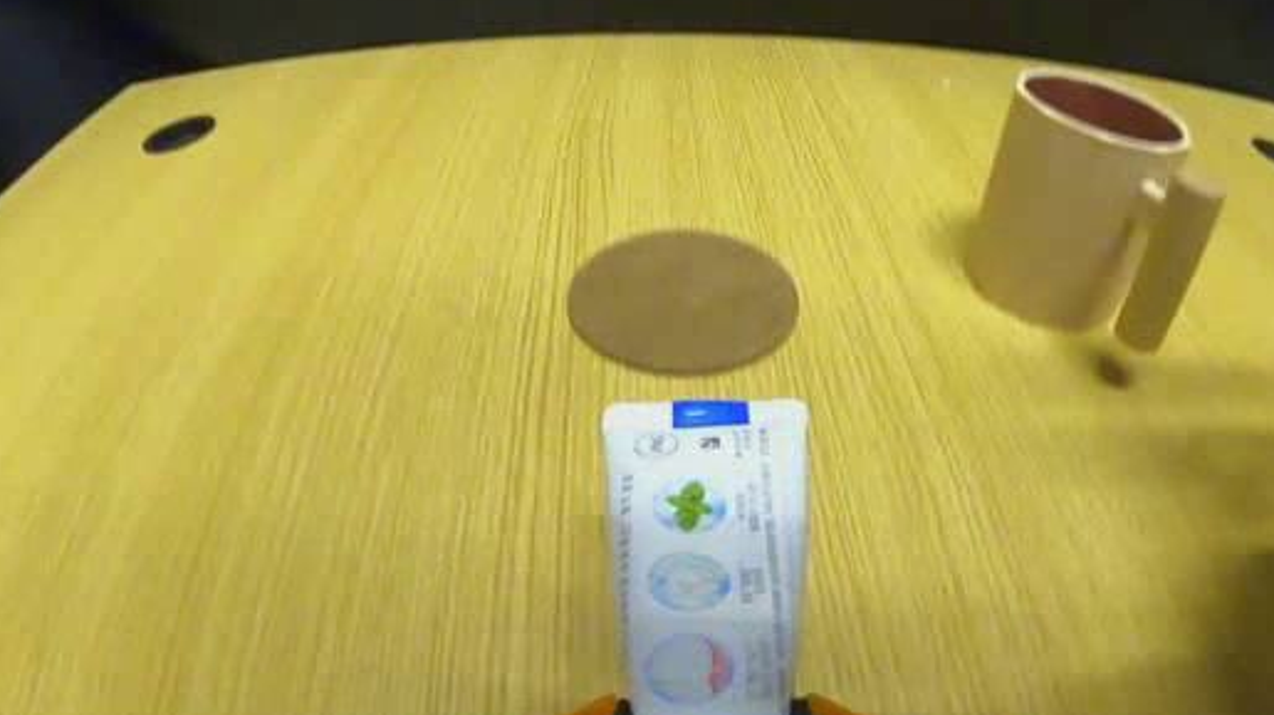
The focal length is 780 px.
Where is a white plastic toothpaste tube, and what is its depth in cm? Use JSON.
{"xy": [703, 458], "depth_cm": 14.0}
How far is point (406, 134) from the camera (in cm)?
36.9
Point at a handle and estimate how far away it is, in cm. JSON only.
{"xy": [1188, 199], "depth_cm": 20.9}
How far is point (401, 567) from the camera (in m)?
0.194
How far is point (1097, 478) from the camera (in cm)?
23.2
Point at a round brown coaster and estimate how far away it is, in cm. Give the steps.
Location: (684, 298)
Endpoints: (567, 301), (795, 301)
Span in pixels = 795 - 567 = 228 px
Physical span ~ 8.2 cm
Depth = focal length * physical span / span in pixels = 780 * 8.2 / 228 = 28.1 cm
